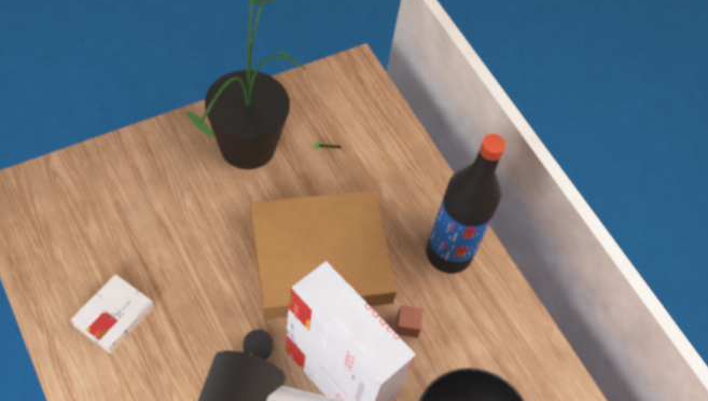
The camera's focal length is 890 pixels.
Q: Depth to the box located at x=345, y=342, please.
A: 1.06 meters, roughly.
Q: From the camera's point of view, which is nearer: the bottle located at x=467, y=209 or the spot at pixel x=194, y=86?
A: That's the bottle located at x=467, y=209.
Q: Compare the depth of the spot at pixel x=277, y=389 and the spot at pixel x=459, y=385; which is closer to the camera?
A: It looks like the spot at pixel x=277, y=389 is nearer.
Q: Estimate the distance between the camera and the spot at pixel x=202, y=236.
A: Approximately 1.36 meters.
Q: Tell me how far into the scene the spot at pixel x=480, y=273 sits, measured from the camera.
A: Close to 1.37 meters.
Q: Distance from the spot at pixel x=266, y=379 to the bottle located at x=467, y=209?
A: I'd say 0.57 meters.
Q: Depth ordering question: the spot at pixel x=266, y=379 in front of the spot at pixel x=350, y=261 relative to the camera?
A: Yes
